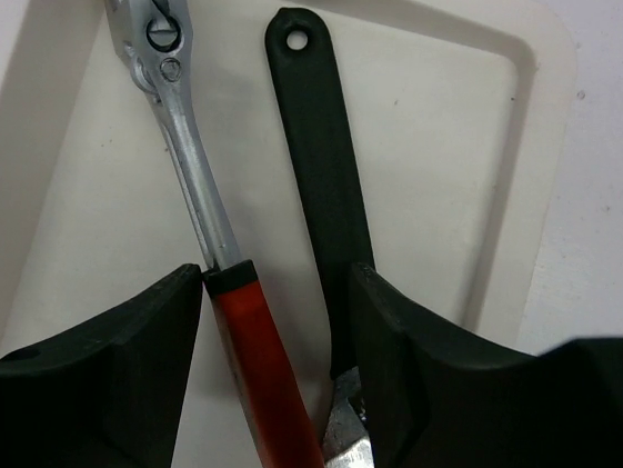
Input: Could you tell me how far to the left or right the white container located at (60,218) is from the fingers, in millimeters?
Output: 84 mm left
Input: Checking: how far is the white container from my camera right now, in millimeters?
Output: 167 mm
